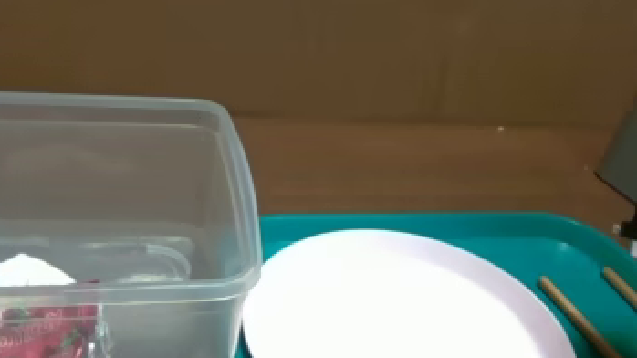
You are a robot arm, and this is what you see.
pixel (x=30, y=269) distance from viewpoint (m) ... 0.30
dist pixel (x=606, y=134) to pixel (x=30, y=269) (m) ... 0.65
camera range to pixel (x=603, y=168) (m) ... 0.61
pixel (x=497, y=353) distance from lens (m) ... 0.35
